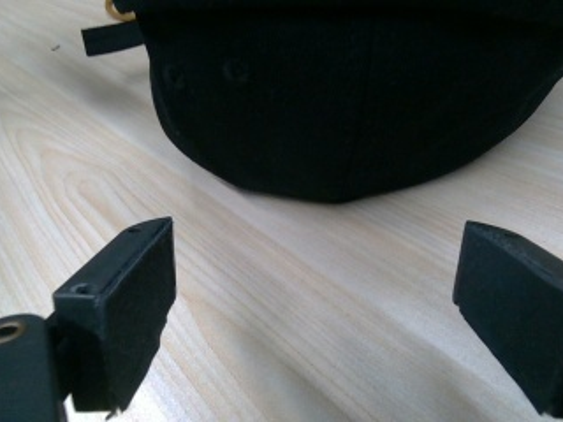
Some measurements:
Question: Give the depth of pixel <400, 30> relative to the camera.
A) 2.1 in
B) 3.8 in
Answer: B

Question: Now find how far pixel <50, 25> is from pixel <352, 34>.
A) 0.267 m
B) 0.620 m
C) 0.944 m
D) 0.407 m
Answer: D

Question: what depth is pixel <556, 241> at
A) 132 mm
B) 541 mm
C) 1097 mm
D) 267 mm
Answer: A

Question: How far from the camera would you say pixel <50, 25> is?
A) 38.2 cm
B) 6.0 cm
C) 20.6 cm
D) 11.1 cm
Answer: A

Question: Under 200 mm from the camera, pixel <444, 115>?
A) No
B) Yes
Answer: B

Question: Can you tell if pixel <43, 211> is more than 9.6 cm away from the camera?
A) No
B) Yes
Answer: B

